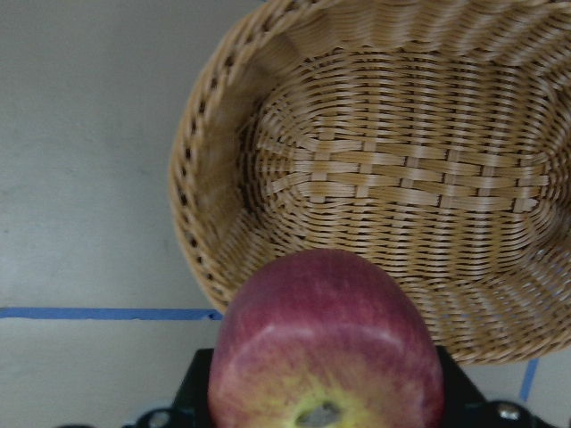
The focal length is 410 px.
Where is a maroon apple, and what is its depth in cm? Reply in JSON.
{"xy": [324, 345], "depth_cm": 11.4}
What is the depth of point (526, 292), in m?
0.328
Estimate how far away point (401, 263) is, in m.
0.329
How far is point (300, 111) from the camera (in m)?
0.290
